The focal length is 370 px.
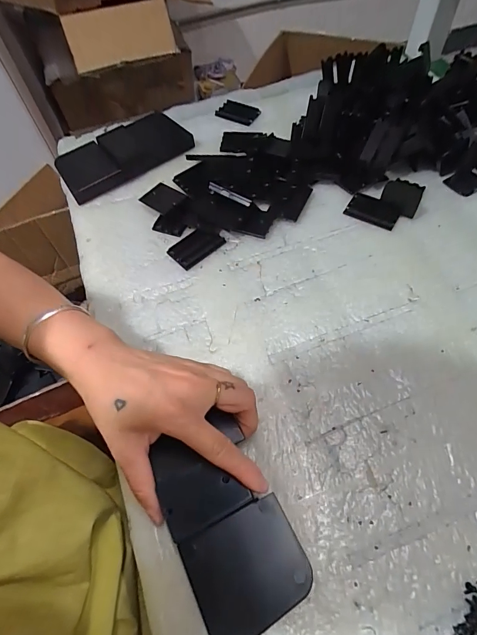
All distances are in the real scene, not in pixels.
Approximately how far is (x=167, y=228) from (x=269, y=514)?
300 millimetres

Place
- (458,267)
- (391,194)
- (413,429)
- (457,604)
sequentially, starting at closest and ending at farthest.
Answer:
(457,604)
(413,429)
(458,267)
(391,194)

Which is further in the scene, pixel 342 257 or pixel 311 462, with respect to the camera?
pixel 342 257

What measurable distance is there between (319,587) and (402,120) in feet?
1.48

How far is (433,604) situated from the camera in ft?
0.77

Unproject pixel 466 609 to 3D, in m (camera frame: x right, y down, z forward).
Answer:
(0.142, 0.182, 0.231)

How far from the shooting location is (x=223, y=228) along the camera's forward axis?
0.40 m

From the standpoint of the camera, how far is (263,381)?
1.045 feet

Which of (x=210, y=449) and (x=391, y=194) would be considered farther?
(x=391, y=194)

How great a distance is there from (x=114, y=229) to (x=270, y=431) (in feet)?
0.94

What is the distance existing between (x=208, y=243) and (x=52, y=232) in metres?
0.71

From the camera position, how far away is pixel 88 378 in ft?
0.86

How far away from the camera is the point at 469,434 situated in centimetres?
28.6

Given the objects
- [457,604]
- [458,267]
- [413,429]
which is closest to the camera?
[457,604]

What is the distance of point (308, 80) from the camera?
21.03 inches

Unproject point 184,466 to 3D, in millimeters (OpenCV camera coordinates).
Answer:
(-38, 104, 258)

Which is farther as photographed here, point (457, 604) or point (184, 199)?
point (184, 199)

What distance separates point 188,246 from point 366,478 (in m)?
0.27

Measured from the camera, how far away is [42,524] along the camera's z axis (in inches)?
9.08

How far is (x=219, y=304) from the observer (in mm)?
360

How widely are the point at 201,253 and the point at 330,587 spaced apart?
0.989 feet

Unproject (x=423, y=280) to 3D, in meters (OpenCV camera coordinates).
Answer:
(0.177, -0.035, 0.355)

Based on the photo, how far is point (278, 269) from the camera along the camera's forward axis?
1.227 feet
